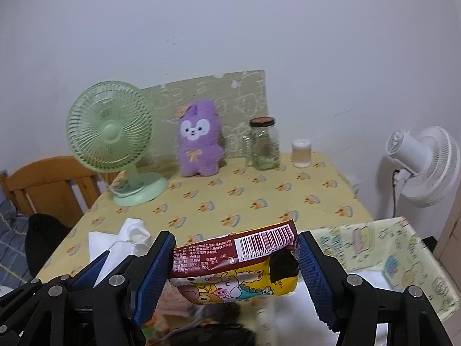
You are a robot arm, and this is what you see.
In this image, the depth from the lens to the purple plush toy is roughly 62 cm.
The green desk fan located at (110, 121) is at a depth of 42 cm.
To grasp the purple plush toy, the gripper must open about 12 cm.
